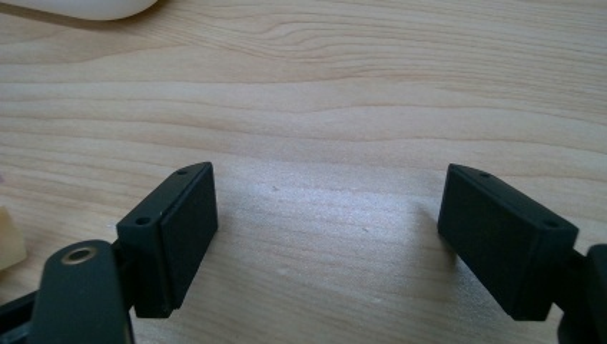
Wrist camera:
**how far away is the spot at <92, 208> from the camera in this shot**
10.4 cm

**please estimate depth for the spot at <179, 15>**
15.2 cm

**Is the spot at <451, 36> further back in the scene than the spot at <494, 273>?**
Yes

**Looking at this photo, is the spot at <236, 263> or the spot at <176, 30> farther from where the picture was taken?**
The spot at <176, 30>

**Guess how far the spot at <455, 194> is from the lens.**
8.2 cm

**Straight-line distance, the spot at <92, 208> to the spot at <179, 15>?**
10.2 cm

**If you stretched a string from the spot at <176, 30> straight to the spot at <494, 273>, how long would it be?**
15.7 cm

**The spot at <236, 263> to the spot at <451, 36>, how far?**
13.8 cm

